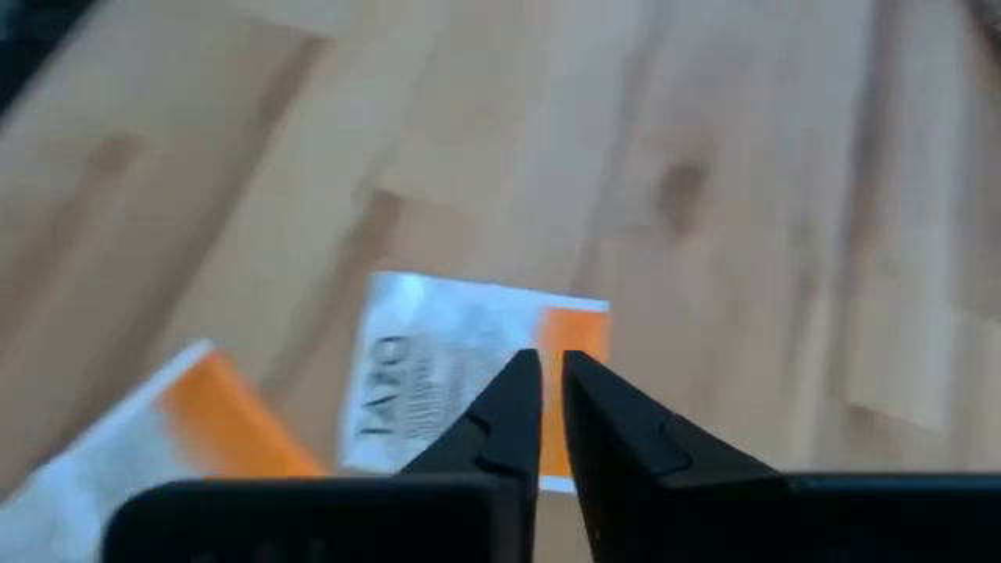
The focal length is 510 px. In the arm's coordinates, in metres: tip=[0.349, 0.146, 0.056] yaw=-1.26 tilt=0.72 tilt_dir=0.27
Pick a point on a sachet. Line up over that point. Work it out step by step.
Sachet: pixel (455, 383)
Where the gripper would land: (534, 406)
Gap right in the picture ~ -0.025 m
Gap up in the picture ~ 0.006 m
Picture right, in the arm's axes = (cos(yaw), sin(yaw)) = (cos(-1.26), sin(-1.26)) = (0.306, -0.952)
Picture up, in the arm's axes = (-sin(yaw), cos(yaw)) = (0.952, 0.306)
Move = gap right * picture right + gap up * picture up = -0.025 * (0.306, -0.952) + 0.006 * (0.952, 0.306) = (-0.002, 0.026) m
Goal = tip + move = (0.349, 0.146) + (-0.002, 0.026) = (0.347, 0.172) m
Distance to move = sqrt((-0.002)**2 + 0.026**2) = 0.026 m
Lined up to begin with (within 0.02 m)? 0.026 >= 0.02, so no
